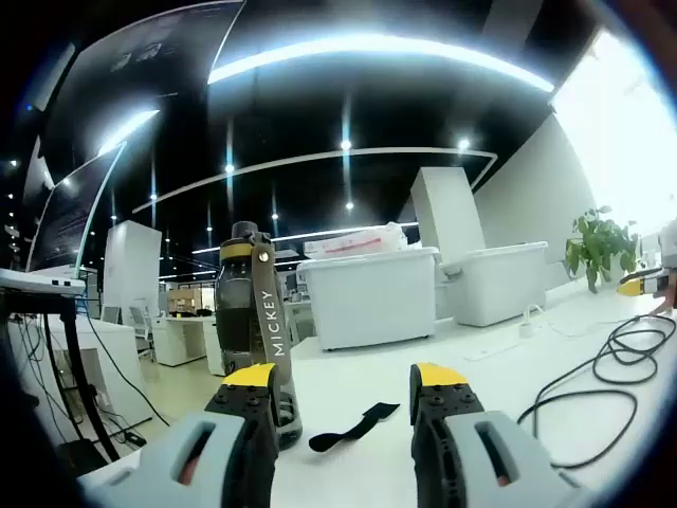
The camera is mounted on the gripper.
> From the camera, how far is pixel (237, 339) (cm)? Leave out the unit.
17.0
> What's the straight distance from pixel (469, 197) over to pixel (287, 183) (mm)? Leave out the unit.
2944
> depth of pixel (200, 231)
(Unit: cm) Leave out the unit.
442.8
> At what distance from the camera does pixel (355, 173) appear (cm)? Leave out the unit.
353.0
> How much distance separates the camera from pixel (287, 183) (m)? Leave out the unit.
3.596
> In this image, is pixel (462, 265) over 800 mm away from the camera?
no
